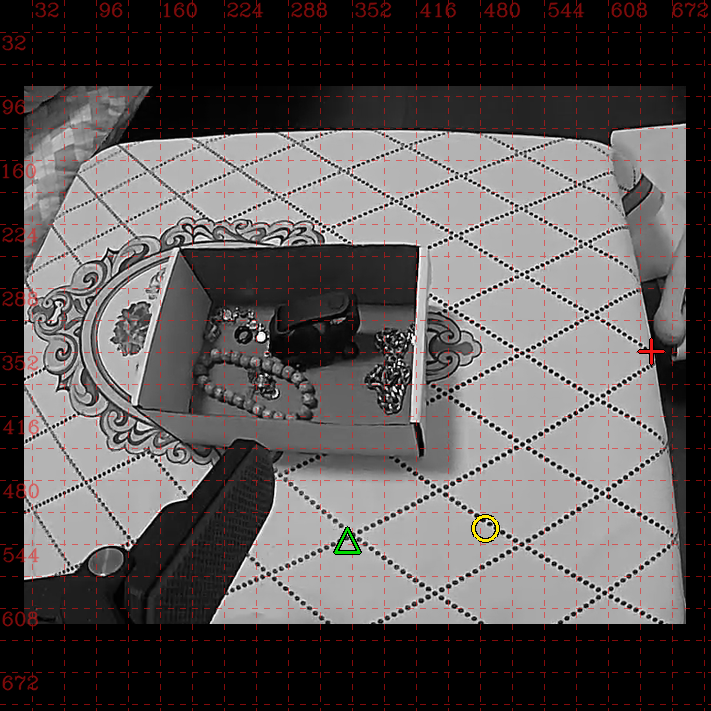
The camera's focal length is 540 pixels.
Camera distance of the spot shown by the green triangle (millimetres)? The depth is 337 millimeters.
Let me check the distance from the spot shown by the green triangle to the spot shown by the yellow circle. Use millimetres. Just about 88 millimeters.
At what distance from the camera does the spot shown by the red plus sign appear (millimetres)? Roughly 358 millimeters from the viewpoint.
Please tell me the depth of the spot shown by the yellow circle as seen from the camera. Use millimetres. Somewhere near 326 millimeters.
